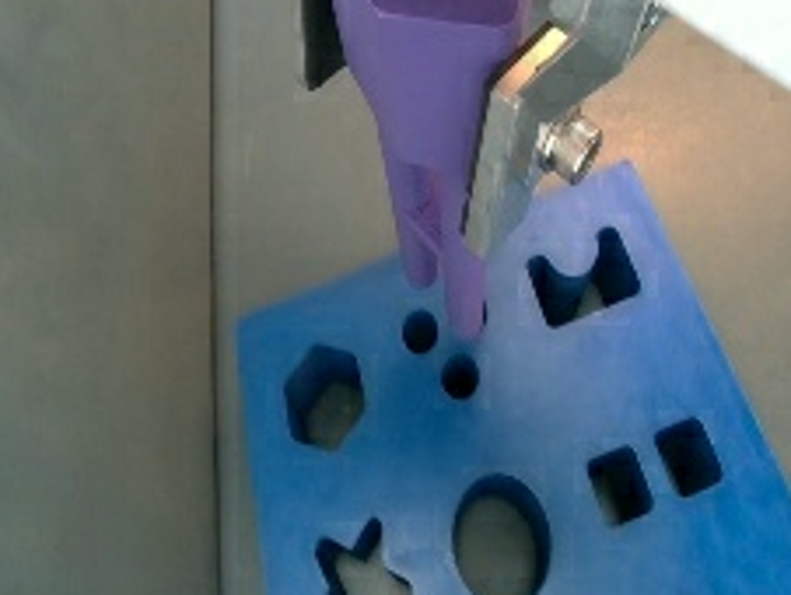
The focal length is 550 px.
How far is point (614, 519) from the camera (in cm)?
27.6
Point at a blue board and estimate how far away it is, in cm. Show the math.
Location: (596, 397)
Edges: (256, 482), (753, 422)
Apparent span = √((753 - 256)² + (482 - 422)²) = 501 px
Real span ≈ 23.1 cm
Depth = focal length × real span / apparent span = 550 × 23.1 / 501 = 25.4 cm
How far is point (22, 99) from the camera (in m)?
0.32
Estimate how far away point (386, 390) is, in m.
0.27
